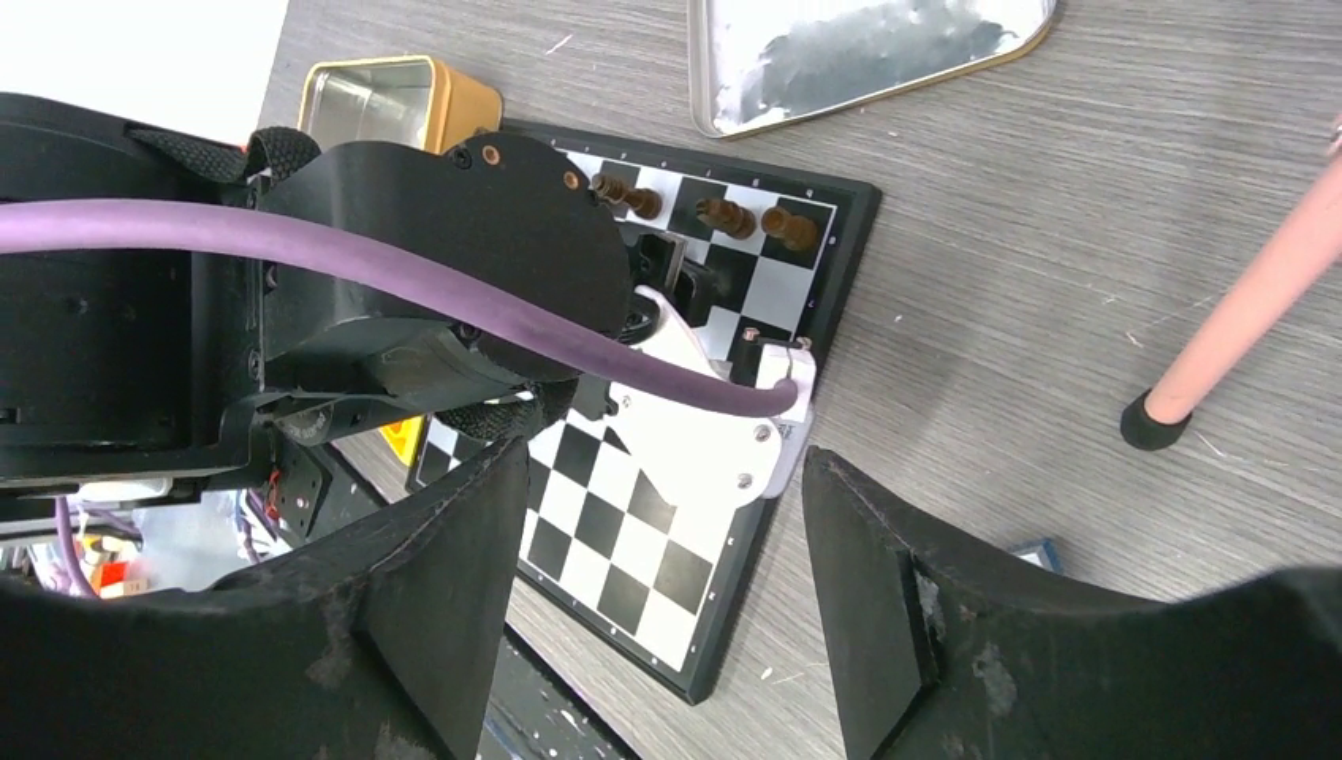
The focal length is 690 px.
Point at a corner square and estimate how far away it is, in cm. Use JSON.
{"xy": [682, 577], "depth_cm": 37.1}
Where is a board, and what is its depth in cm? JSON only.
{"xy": [640, 561], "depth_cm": 38.8}
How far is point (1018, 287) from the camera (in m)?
0.30
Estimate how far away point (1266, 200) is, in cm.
25.3
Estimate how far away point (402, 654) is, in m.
0.08
